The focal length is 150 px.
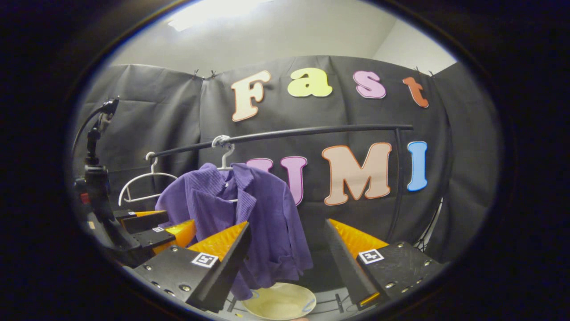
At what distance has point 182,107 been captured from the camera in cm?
62.3

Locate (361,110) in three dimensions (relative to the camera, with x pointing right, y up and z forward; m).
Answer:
(0.388, 0.311, 0.612)

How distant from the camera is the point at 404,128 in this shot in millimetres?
283

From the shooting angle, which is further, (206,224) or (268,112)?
(268,112)

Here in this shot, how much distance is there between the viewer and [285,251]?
43.4cm

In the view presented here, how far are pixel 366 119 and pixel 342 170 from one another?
1.082ft

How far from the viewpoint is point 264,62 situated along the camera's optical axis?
0.73 meters

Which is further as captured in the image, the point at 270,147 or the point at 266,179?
the point at 270,147

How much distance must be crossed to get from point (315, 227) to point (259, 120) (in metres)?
0.70

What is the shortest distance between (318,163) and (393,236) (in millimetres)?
696

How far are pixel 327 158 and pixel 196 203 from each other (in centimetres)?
53.1

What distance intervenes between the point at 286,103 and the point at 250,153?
0.36 m

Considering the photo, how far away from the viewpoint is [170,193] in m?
0.24

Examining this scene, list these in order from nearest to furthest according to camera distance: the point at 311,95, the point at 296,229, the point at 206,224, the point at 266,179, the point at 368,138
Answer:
the point at 206,224 < the point at 266,179 < the point at 296,229 < the point at 368,138 < the point at 311,95

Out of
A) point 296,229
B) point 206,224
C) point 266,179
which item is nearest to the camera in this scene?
point 206,224

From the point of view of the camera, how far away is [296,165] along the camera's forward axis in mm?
667

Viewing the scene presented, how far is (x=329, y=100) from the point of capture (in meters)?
0.65

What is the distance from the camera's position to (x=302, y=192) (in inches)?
26.12

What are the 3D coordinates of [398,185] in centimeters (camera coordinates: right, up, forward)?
(29.7, -6.5, 28.7)

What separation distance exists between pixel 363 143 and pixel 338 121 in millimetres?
172

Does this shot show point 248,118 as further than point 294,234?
Yes

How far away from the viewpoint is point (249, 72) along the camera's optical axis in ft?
2.48

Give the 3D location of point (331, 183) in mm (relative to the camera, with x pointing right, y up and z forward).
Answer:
(205, -97, 616)
